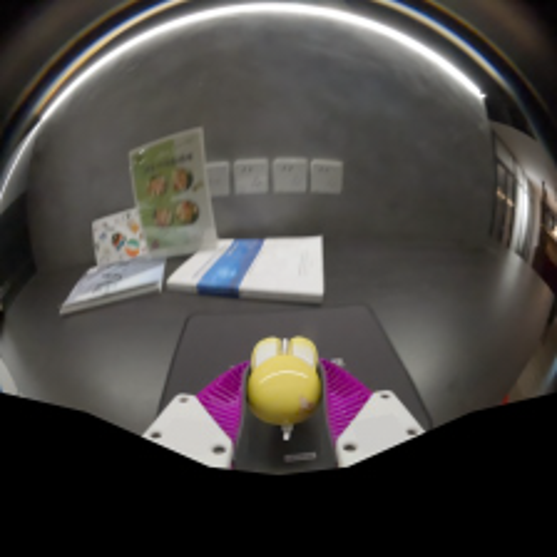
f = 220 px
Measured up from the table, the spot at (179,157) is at 260 millimetres.
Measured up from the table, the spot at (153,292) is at 0 millimetres.
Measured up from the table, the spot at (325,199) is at 125 millimetres.
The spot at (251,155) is 248 millimetres above the table.
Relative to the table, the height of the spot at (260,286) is 23 millimetres.
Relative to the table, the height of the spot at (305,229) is 35 millimetres.
